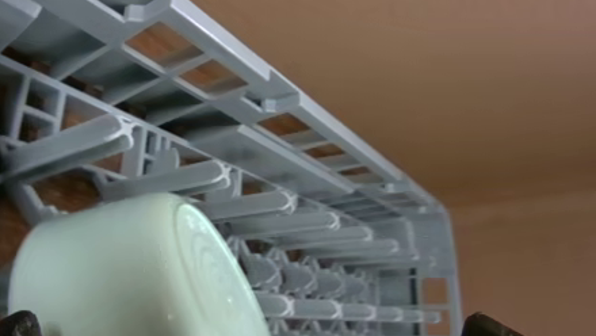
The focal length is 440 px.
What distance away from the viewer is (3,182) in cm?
17.4

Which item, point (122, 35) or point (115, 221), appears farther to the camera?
point (122, 35)

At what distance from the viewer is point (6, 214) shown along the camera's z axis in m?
0.178

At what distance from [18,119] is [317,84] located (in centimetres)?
22.8

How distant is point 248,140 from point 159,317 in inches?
6.50

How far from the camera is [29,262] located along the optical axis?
125mm

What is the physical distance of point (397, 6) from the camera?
276mm

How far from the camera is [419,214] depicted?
0.481 m

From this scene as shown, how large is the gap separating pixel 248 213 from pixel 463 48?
0.640 ft

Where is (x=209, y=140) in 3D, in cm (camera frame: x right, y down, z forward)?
(-5.5, -1.7, 26.9)

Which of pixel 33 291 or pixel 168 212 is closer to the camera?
pixel 33 291

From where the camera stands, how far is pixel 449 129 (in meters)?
0.443

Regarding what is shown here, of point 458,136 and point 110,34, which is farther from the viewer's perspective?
point 458,136

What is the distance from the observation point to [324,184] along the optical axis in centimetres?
36.5

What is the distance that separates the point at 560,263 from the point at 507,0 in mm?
427

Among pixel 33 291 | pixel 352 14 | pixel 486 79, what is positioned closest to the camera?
pixel 33 291

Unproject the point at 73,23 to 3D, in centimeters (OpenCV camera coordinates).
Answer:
(-9.1, -5.9, 17.0)

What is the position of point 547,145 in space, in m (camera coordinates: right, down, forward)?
(0.258, -0.023, 0.486)

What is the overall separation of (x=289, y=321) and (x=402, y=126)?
0.211 meters

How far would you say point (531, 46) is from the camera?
0.321 metres

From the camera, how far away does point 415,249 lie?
49.6cm

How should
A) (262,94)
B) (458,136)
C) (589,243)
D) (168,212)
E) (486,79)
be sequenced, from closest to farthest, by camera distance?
(168,212)
(262,94)
(486,79)
(458,136)
(589,243)

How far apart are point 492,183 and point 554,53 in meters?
0.300
